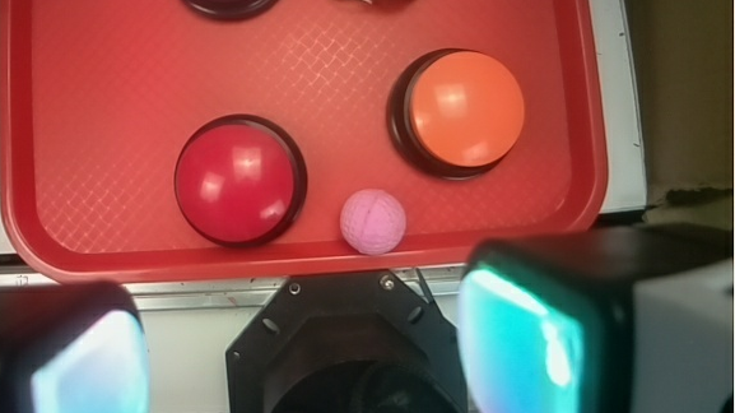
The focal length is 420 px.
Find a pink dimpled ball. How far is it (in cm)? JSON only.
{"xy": [375, 221], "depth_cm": 26.2}
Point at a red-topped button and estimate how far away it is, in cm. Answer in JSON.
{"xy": [236, 180], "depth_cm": 24.9}
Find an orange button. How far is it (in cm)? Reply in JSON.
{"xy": [464, 110], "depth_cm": 25.6}
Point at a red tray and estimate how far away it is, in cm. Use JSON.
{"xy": [87, 98], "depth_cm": 28.9}
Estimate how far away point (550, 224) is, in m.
0.285
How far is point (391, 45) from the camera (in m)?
0.294
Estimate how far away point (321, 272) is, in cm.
27.3
